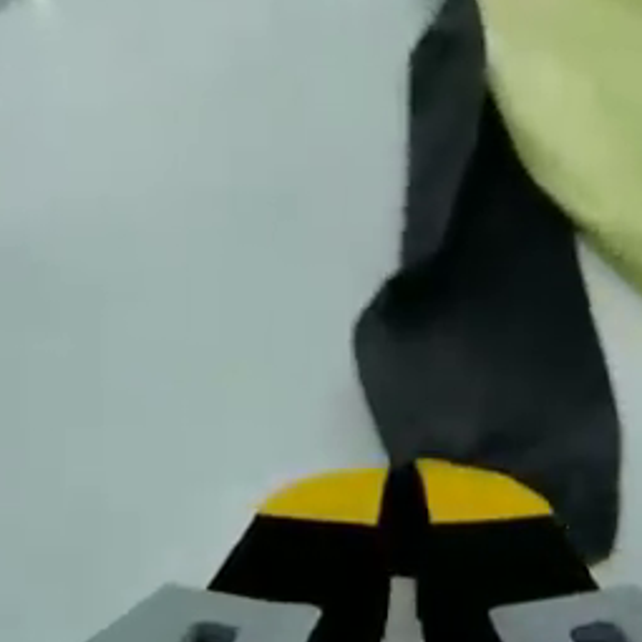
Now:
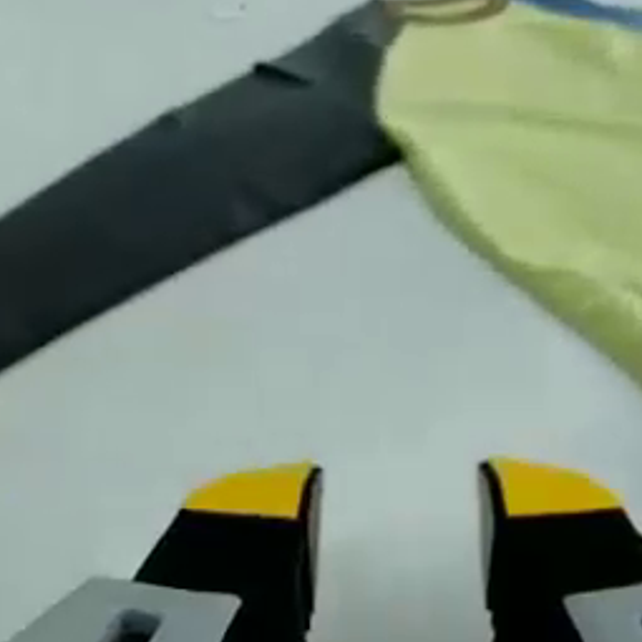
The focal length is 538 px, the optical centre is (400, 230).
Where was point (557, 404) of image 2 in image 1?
[43, 293]
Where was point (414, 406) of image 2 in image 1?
out of view
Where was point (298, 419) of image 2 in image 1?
out of view
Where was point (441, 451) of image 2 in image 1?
out of view
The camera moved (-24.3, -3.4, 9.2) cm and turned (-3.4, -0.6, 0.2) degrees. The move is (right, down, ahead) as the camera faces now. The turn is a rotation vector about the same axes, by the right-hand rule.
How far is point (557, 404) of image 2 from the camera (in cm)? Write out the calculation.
Same point in image 1: (43, 293)
Lens distortion: too large to triangulate
Depth ≈ 15.8 cm
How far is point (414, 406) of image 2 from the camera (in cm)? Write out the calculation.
Same point in image 1: out of view, so can't triangulate
Depth ≈ 16.4 cm
